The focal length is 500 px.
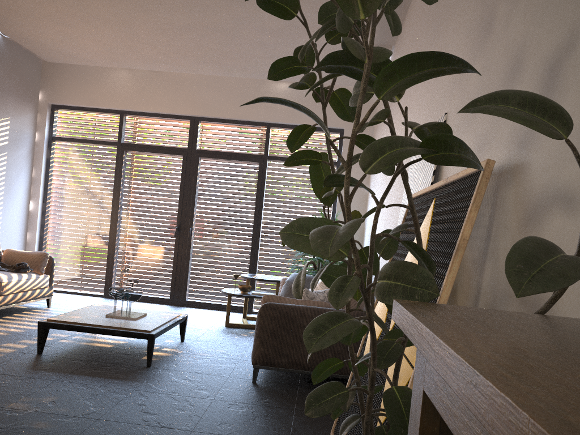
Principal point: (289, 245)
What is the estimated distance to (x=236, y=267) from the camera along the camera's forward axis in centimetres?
773

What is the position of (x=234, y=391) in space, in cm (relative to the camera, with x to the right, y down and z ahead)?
(-44, 115, 393)

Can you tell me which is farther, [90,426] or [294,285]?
[90,426]

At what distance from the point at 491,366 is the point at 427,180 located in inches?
99.3

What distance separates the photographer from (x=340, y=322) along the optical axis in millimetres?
1129

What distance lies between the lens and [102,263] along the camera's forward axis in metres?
7.86

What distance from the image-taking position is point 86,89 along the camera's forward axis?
7.65 metres

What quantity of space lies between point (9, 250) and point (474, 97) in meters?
6.13

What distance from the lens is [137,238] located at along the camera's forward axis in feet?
25.7

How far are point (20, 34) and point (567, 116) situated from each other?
7.06 metres

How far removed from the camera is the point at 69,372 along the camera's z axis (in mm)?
3987

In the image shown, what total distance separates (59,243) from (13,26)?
322 centimetres

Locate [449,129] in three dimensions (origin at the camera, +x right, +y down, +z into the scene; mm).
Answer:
(421, -304, 1326)

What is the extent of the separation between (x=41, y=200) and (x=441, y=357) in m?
8.30

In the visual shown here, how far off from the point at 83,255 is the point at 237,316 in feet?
8.88

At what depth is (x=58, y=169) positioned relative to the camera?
788 cm

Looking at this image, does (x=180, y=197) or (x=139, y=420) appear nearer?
(x=139, y=420)

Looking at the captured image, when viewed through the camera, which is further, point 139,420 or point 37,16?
point 37,16

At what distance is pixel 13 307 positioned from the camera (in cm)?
636

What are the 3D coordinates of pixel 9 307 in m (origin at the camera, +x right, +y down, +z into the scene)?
(-3.53, 0.79, 6.30)

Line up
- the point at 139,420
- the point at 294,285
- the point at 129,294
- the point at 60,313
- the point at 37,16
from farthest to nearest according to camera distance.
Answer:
the point at 60,313
the point at 37,16
the point at 129,294
the point at 139,420
the point at 294,285

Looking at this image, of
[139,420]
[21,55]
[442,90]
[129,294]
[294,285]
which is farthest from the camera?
[21,55]

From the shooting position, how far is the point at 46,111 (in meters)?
7.70
